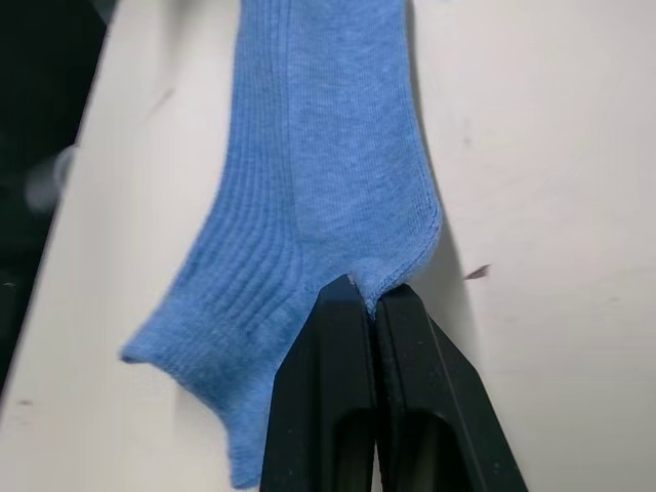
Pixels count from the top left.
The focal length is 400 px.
**Question:** Distance of the surface at <298, 286> from camera < 9 centimeters? Reply YES or NO.
**Answer:** NO

**Question:** How far away from the viewer does the surface at <344, 39> sit in cm? Just the number.
**Answer:** 14.6

**Question:** What's the z-distance of the surface at <186, 302> from the camera in cm? Just the number.
**Answer:** 11.0

**Question:** What's the camera depth reading for the surface at <224, 397> in cm? Just the number.
**Answer:** 10.2

**Question:** I want to know how far the surface at <407, 213> is from the camera. Measure in cm. Just the number.
**Answer:** 11.2

**Question:** What's the distance to the surface at <562, 325> from the camera position in cm? Just the number.
**Answer:** 10.0

